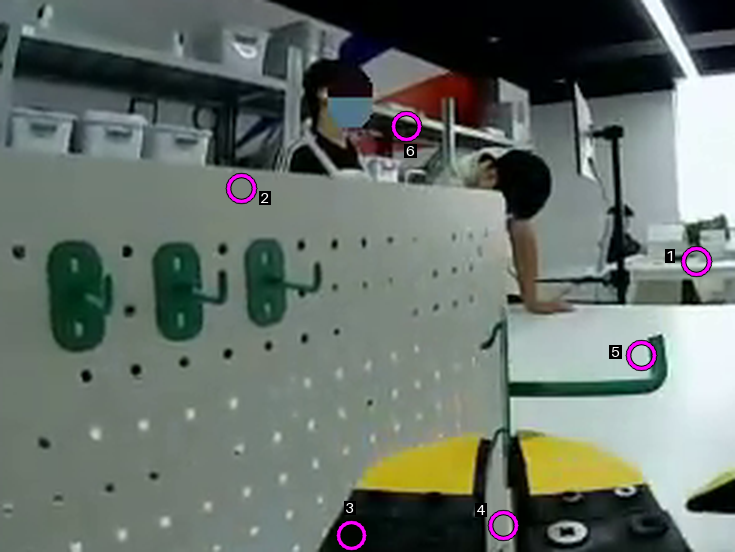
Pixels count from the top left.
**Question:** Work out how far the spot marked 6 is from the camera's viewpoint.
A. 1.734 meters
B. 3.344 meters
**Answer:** B

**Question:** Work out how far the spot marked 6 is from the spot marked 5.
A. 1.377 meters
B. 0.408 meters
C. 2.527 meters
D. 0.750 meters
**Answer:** C

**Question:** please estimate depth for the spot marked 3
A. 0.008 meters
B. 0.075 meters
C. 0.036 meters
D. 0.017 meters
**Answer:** B

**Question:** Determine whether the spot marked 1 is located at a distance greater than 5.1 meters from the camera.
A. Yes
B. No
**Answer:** B

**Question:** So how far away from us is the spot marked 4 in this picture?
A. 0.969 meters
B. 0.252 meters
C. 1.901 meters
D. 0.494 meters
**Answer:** D

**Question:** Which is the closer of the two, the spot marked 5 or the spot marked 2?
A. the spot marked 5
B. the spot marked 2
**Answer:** B

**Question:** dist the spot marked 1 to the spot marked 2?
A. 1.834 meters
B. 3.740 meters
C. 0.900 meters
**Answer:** B

